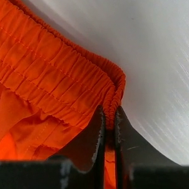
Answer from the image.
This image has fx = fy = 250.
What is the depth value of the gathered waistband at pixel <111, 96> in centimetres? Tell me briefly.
Estimated at 15.5 cm.
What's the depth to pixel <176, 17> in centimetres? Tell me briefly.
Maybe 14.5 cm.
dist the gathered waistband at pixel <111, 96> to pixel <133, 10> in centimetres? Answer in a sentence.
I get 5.6 cm.
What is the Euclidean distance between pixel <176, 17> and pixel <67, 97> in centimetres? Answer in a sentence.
It's about 8.5 cm.
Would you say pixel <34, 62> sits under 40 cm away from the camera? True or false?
True.
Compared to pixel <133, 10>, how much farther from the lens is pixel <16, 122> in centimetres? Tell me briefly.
About 2.9 cm further away.
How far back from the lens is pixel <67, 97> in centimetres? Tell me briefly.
16.3 cm from the camera.
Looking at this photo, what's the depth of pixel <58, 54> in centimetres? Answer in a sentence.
It's 15.9 cm away.
